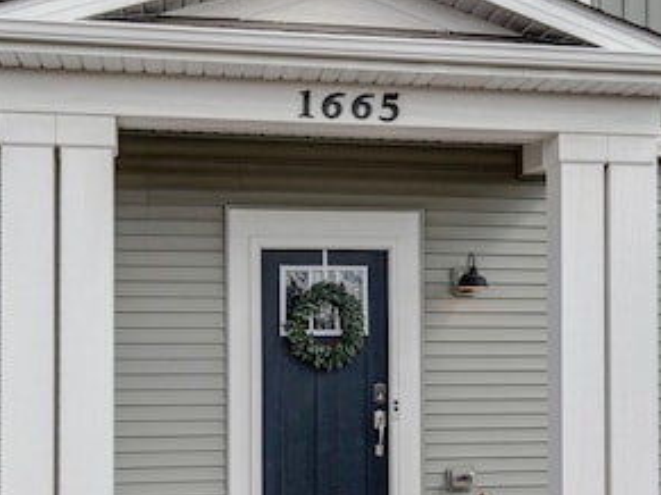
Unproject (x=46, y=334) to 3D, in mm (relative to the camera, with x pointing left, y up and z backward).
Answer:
(1343, -420, -4871)

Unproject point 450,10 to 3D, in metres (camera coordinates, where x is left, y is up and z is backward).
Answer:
(-0.65, 1.27, -5.52)

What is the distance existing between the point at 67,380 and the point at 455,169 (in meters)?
2.98

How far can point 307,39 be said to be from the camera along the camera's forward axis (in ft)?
16.4

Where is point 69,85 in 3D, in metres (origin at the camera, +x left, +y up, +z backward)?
(1.25, 0.77, -5.02)

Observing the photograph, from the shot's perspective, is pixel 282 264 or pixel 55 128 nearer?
pixel 55 128

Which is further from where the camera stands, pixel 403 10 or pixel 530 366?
pixel 530 366

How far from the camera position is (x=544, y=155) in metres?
5.60

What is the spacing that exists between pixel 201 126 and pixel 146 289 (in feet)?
4.75

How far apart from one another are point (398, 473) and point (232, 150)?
231 cm

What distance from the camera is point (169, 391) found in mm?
6365

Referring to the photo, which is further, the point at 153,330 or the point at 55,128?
the point at 153,330

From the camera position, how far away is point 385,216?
6.58 m

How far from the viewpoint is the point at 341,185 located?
21.6ft

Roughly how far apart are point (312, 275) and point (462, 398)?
1.27m

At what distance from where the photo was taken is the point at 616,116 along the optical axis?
212 inches

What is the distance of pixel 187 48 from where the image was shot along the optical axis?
496cm

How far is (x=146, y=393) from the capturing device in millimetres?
6349

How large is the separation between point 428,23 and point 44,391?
108 inches

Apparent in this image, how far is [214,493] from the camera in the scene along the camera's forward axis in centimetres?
631

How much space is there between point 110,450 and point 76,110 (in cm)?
165
